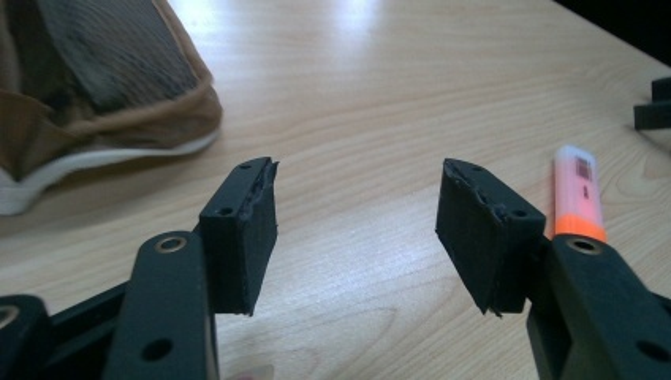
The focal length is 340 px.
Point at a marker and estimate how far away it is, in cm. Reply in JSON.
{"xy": [578, 193], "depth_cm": 21.2}
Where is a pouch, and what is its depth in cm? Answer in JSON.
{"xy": [95, 78], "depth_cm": 14.0}
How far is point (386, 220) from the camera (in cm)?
18.6
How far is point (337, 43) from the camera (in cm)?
30.3
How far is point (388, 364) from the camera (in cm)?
13.9
